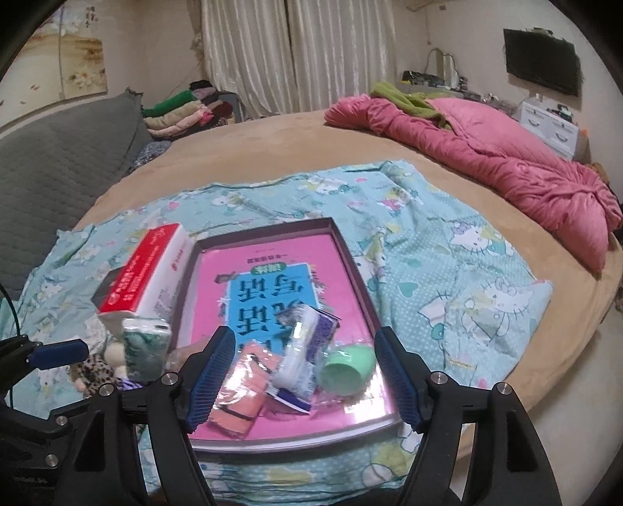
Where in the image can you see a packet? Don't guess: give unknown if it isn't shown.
(308, 358)

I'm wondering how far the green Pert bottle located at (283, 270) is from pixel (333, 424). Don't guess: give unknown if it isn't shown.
unknown

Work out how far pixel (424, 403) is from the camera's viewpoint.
Pixel (424, 403) sits about 6.2 cm away.

